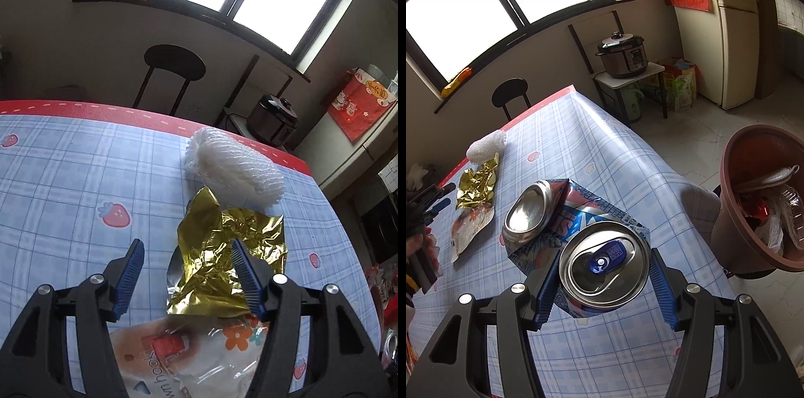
The spot at pixel 267,167 vs the crumpled gold foil wrapper at 219,245: is the first one farther from the camera? Answer yes or no. yes
Measure the spot at pixel 267,167 to the spot at pixel 332,126, straight line. 145.3 cm
Which is nearer to the camera, would you say: the spot at pixel 208,297 or the spot at pixel 88,100? the spot at pixel 208,297
